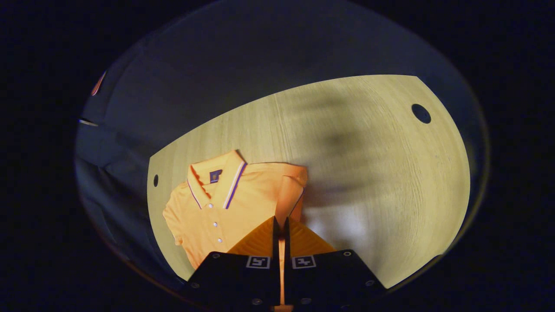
What's the camera's distance to the table near 381,173?
15.8 cm.
Depth reading at the spot at pixel 192,118?
30.0 cm.
How far off is the table near 381,173 from the shirt near 225,203?
25.7 cm.
